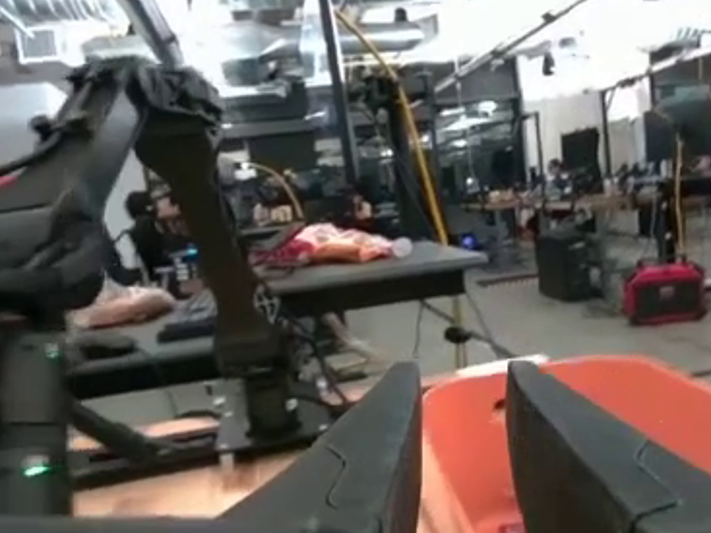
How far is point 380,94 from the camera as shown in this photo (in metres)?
1.305

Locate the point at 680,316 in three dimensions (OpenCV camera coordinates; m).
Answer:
(1.942, 0.300, 3.567)

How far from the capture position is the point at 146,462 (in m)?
0.670

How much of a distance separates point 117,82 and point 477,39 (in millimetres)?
4849

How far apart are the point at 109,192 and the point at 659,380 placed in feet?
1.323

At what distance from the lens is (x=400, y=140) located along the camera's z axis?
1.392m

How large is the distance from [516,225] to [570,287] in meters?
1.008

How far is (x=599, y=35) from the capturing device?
16.243 ft

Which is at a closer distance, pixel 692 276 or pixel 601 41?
pixel 692 276

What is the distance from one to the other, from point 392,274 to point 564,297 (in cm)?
363.6

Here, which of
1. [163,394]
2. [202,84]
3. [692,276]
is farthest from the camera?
[692,276]

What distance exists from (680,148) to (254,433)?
3904 millimetres

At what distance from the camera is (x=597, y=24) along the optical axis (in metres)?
4.929

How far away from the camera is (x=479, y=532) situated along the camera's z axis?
465mm

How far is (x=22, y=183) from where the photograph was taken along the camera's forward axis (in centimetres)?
39.8

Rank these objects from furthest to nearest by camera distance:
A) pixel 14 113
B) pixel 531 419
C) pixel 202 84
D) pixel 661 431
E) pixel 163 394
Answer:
pixel 14 113
pixel 163 394
pixel 202 84
pixel 661 431
pixel 531 419

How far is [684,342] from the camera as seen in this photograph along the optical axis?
3199 millimetres

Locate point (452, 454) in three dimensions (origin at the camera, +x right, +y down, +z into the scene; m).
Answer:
(0.075, 0.144, 0.473)

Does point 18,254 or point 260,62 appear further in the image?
point 260,62

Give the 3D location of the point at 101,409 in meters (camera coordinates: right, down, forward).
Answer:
(-0.357, 0.204, 0.917)

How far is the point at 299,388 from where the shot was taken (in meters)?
0.773

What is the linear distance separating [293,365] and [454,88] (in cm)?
479.0

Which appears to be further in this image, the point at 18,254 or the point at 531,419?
the point at 18,254
